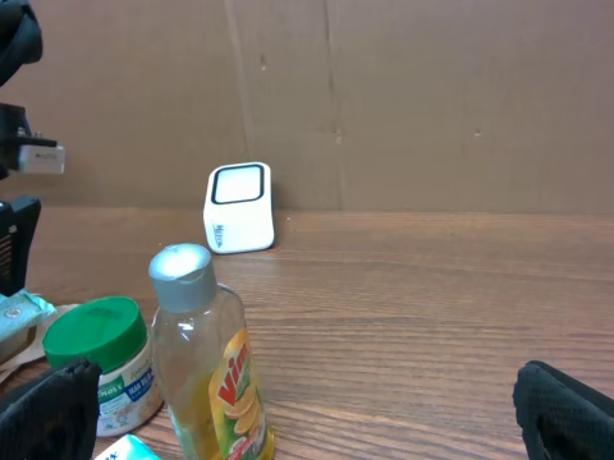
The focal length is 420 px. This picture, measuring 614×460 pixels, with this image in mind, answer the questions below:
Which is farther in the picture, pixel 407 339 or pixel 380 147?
pixel 380 147

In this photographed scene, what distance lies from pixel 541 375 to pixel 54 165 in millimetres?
406

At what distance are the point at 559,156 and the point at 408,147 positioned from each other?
19.4 cm

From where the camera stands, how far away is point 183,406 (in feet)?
0.742

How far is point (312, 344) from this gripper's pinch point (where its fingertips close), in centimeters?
29.4

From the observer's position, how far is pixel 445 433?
28.2cm

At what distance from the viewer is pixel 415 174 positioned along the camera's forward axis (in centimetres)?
59.8

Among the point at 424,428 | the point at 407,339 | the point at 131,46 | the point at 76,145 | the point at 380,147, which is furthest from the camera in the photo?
the point at 76,145

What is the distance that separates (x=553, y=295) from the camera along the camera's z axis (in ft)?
1.321

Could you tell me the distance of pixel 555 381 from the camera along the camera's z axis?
0.260 feet

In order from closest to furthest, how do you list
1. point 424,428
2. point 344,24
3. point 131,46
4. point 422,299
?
point 424,428
point 422,299
point 344,24
point 131,46

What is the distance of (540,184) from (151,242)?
558 millimetres

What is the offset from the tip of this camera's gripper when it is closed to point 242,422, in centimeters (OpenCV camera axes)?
(-3.9, 7.6, 14.3)

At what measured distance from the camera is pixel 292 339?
39.1 centimetres

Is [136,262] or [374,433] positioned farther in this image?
[136,262]

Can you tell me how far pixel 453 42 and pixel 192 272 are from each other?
46.3 cm

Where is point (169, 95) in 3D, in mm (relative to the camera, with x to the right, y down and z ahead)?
(-220, -216, 667)

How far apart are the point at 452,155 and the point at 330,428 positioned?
1.347ft

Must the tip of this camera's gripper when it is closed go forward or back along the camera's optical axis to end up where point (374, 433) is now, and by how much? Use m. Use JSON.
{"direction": "forward", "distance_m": 0.194}

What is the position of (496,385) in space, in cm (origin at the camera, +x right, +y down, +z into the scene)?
(14.6, 11.9, 31.4)

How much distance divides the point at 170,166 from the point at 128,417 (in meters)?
0.502

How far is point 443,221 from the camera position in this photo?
57.8 cm

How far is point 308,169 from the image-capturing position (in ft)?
2.122

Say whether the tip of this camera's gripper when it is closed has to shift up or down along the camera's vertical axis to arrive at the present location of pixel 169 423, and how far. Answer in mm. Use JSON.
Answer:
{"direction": "down", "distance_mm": 114}

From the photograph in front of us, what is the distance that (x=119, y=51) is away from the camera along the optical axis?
663 mm

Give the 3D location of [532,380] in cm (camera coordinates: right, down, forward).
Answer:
(4.8, 3.2, 8.7)

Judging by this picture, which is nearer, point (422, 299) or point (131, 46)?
point (422, 299)
